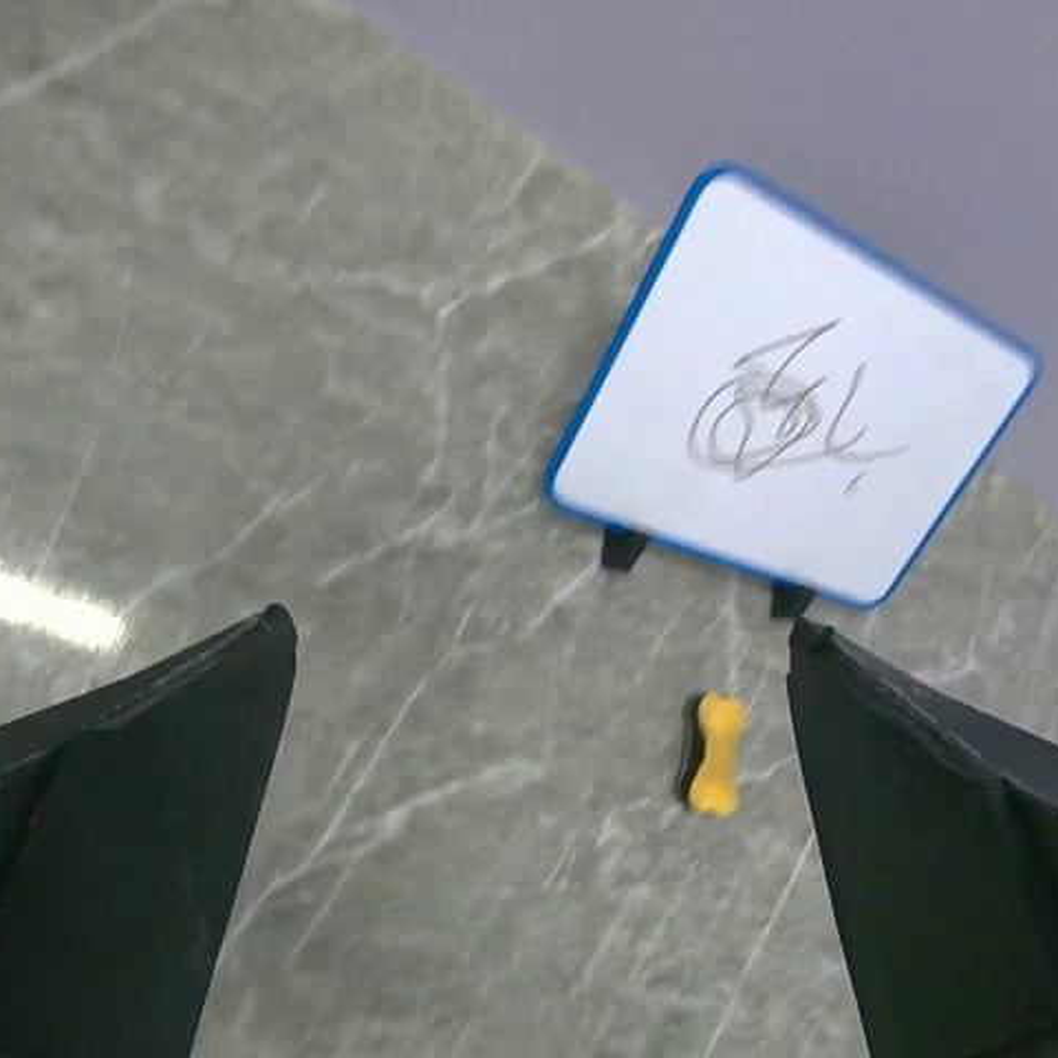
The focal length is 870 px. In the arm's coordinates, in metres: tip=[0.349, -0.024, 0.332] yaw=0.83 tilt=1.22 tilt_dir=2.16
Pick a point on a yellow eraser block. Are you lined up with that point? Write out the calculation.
Yellow eraser block: at (719, 715)
Spot straight below the gripper: (194, 715)
Offset right in the picture ≈ 0.309 m
Offset up in the picture ≈ 0.013 m
Picture right, in the arm's axes = (cos(yaw), sin(yaw)) = (cos(0.83), sin(0.83)) = (0.675, 0.738)
Picture up, in the arm's axes = (-sin(yaw), cos(yaw)) = (-0.738, 0.675)
Move = offset right × picture right + offset up × picture up = 0.309 × (0.675, 0.738) + 0.013 × (-0.738, 0.675) = (0.199, 0.237) m
New position = tip + move = (0.349, -0.024) + (0.199, 0.237) = (0.548, 0.213) m
Distance to move = √(0.199² + 0.237²) = 0.309 m
Lined up (within 0.02 m)? 0.309 ≥ 0.02, so no
